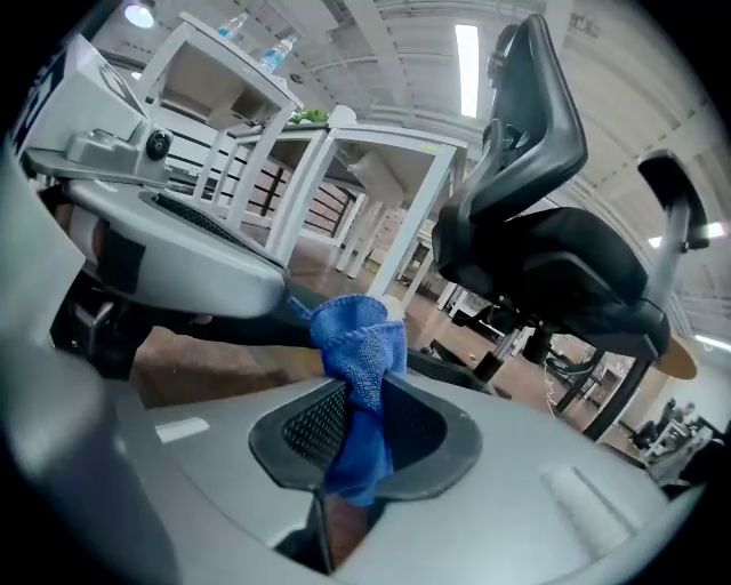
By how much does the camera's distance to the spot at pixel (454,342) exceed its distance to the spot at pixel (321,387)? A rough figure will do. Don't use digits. One thousand fifty-two millimetres.
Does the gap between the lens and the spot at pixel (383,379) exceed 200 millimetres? No.
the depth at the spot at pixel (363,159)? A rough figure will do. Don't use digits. Six hundred seventy-two millimetres.
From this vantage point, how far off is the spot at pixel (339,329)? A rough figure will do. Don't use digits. One hundred eight millimetres.
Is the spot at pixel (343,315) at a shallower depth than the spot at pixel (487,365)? Yes.
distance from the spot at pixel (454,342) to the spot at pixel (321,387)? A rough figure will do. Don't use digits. One thousand two hundred eighty-three millimetres.
